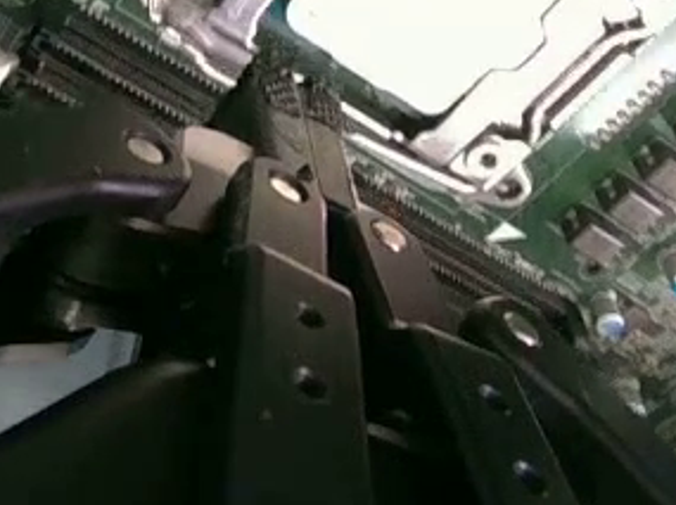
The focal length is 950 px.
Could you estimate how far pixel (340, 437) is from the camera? 80 millimeters
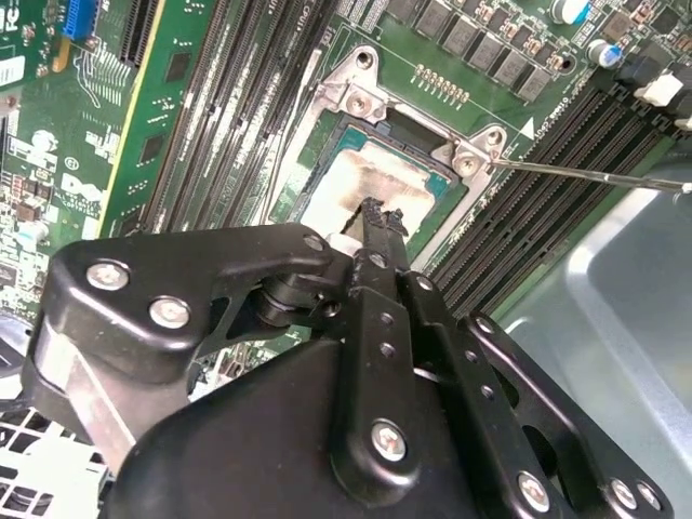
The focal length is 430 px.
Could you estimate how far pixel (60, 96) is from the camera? 152 millimeters
